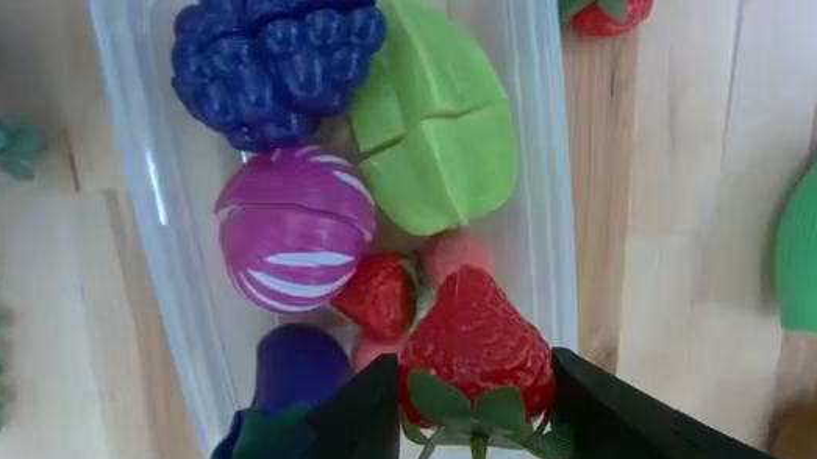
The gap from the gripper tips to the red strawberry at (x=377, y=302) is around 71 millimeters.
The tupperware at (x=522, y=227) is located 87 millimeters from the end effector's fingertips.
